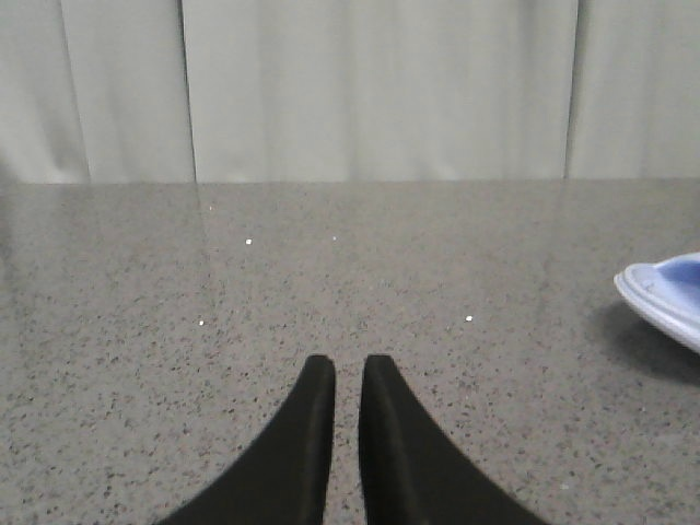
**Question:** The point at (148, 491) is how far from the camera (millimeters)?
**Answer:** 212 mm

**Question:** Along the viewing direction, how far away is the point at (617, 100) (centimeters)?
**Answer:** 61.8 cm

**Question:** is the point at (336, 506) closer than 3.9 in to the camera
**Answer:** Nope

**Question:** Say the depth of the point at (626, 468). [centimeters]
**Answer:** 22.1 cm

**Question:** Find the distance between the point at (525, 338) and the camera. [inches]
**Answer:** 12.3 in

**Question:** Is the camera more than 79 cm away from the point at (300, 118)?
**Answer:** Nope

